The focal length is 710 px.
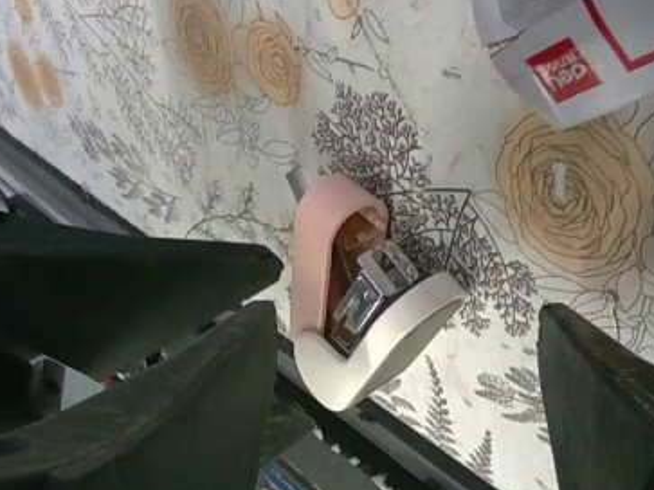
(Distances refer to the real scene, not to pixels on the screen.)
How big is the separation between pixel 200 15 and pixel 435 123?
0.10m

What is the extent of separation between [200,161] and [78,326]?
88 millimetres

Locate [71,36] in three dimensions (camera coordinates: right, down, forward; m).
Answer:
(-0.116, -0.096, 0.336)

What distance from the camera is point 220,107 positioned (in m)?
0.25

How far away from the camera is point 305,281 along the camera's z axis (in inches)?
8.13

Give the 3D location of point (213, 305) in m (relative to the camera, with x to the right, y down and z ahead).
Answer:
(-0.034, 0.018, 0.223)

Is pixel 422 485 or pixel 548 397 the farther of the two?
pixel 422 485

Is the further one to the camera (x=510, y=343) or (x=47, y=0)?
(x=47, y=0)

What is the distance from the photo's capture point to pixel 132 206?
0.36 meters

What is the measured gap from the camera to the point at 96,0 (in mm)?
299

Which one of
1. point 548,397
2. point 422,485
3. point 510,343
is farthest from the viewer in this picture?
point 422,485

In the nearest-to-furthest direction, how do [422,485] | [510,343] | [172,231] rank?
[510,343] < [422,485] < [172,231]

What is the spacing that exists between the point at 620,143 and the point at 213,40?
0.15 metres

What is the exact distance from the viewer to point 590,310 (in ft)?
0.51

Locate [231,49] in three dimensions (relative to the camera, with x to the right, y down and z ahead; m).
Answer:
(-0.030, -0.063, 0.231)

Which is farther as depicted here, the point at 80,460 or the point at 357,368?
the point at 357,368

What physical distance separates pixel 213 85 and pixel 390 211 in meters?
0.09

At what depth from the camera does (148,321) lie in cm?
22.2

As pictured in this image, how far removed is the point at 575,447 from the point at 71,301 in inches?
6.02

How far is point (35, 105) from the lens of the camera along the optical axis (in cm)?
42.3

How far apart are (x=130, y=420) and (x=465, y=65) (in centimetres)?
10.7

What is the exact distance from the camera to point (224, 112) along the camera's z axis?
0.826 ft

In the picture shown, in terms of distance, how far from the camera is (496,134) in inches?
6.17
